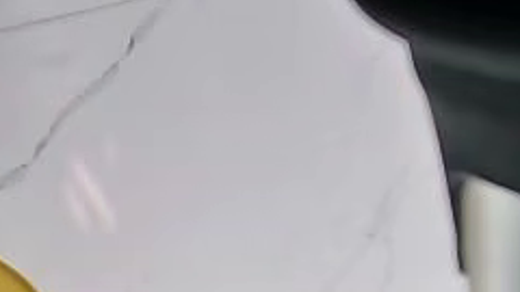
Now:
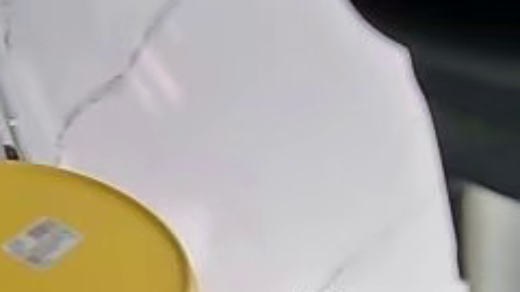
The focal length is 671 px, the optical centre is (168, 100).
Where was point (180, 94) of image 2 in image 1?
[84, 188]
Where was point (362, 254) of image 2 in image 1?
out of view
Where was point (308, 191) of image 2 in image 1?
out of view
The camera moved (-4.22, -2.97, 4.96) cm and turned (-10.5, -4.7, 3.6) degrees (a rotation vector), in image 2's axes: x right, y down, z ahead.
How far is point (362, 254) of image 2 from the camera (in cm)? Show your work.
In image 1: out of view, so can't triangulate
Estimated depth ≈ 87.1 cm
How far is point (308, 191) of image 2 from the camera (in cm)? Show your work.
In image 1: out of view, so can't triangulate
Estimated depth ≈ 80.0 cm
